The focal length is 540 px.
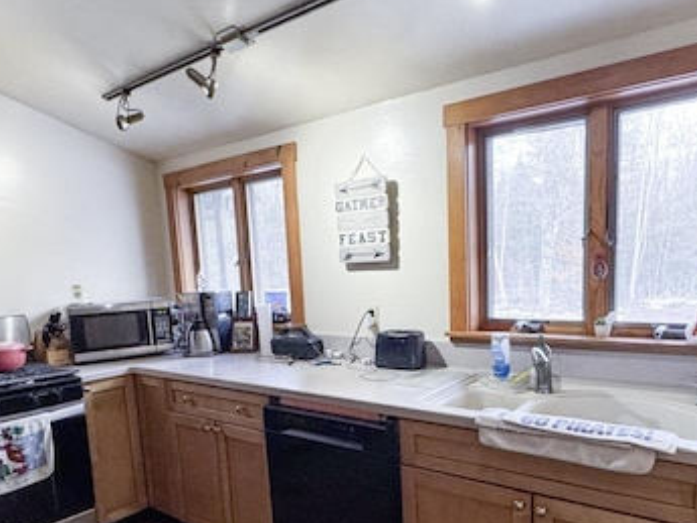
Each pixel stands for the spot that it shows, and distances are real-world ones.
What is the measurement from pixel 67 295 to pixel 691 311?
3.14 metres

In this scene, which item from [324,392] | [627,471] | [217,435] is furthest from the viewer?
[217,435]

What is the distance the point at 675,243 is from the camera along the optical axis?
1.87 metres

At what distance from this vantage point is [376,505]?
1.77m

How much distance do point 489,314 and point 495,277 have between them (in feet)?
0.52

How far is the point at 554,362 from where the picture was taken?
2035 mm

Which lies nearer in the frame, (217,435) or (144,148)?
(217,435)

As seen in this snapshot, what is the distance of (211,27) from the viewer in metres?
2.23

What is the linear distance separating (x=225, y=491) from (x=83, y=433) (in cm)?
73

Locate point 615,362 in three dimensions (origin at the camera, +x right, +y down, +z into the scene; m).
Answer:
(0.98, 0.38, 1.91)

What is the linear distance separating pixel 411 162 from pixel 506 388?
1074mm

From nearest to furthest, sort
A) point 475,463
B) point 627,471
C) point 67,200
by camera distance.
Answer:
point 627,471, point 475,463, point 67,200

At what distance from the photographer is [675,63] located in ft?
5.90

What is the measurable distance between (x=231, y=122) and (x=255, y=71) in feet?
1.73

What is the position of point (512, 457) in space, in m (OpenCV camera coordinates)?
(0.48, 0.58, 1.52)

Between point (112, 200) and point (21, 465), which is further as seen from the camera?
point (112, 200)

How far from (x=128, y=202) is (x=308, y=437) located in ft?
7.38

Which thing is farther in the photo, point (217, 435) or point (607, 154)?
point (217, 435)

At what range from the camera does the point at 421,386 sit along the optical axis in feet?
6.60

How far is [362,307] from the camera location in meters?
2.67

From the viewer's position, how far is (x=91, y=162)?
11.2 feet

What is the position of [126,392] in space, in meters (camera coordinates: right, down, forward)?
(-1.13, 0.69, 2.78)

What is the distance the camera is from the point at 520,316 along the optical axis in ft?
7.31
